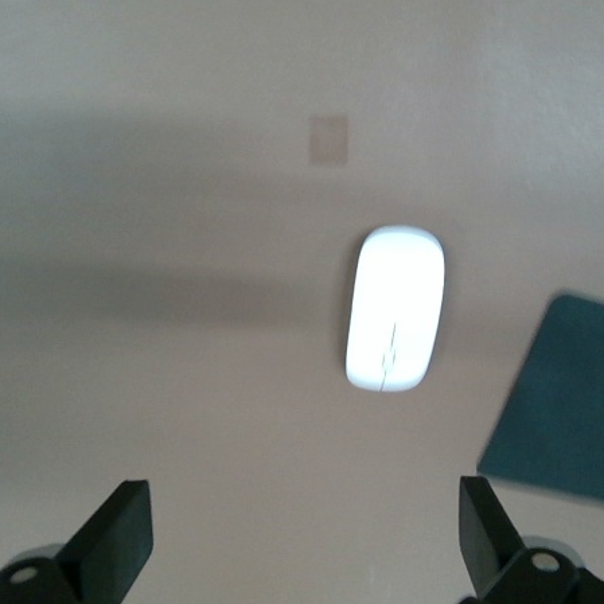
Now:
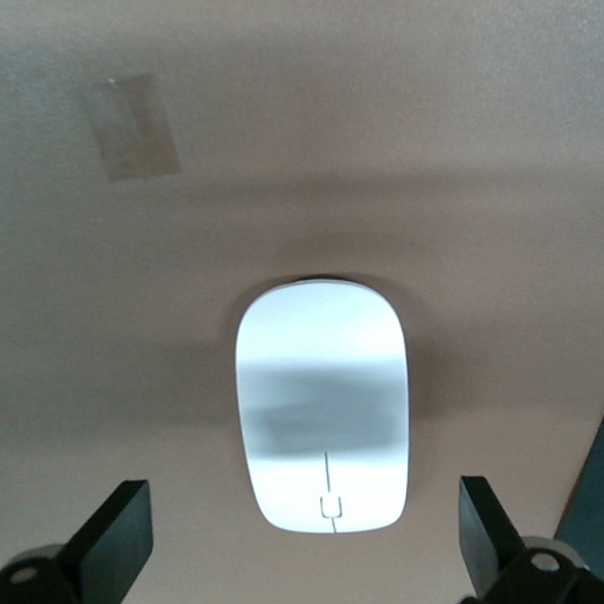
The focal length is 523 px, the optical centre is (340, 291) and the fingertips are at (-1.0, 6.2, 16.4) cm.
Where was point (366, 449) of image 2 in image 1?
[414, 330]
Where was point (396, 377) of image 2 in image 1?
[437, 291]
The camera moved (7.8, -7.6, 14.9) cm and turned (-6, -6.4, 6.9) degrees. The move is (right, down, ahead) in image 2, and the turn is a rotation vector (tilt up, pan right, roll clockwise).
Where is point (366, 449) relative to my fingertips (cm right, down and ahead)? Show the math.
In image 1: (414, 330)
Lens distortion: small
With the camera's turn undone = (414, 330) rotated by (6, 6.4, -6.9) degrees = (476, 263)
Disparity in y = 263 − 449 = -186 px
Pixels from centre = 263 − 291 = -28 px
Depth = (focal length × move down − pixels from centre × move ahead) / disparity = (523 × (-7.6) − (-28) × 14.9) / (-186) = (-3974.8 − (-417.2)) / (-186) = -3557.6 / (-186) = 19.1 cm
Right of the camera = (x − centre x) × depth / focal length = (366 − 340) × 19.1 / 523 = 0.9 cm
Down from the camera = (y − centre y) × depth / focal length = (449 − 291) × 19.1 / 523 = 5.8 cm
From the fingertips = (right, down, depth) − fingertips = (0.9, 5.8, 19.1) − (-1.0, 6.2, 16.4) = (1.9, -0.4, 2.7) cm
Between the fingers? no
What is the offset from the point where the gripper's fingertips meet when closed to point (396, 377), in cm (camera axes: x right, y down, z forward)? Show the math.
In image 1: (437, 291)
Lens distortion: small
With the camera's turn undone = (437, 291) rotated by (6, 6.4, -6.9) degrees = (496, 220)
Disparity in y = 220 − 377 = -157 px
Pixels from centre = 220 − 291 = -71 px
Depth = (focal length × move down − pixels from centre × move ahead) / disparity = (523 × (-7.6) − (-71) × 14.9) / (-157) = (-3974.8 − (-1057.9)) / (-157) = -2916.9 / (-157) = 18.6 cm
Right of the camera = (x − centre x) × depth / focal length = (396 − 340) × 18.6 / 523 = 2.0 cm
Down from the camera = (y − centre y) × depth / focal length = (377 − 291) × 18.6 / 523 = 3.1 cm
From the fingertips = (right, down, depth) − fingertips = (2.0, 3.1, 18.6) − (-1.0, 6.2, 16.4) = (3.0, -3.1, 2.2) cm
Between the fingers? no
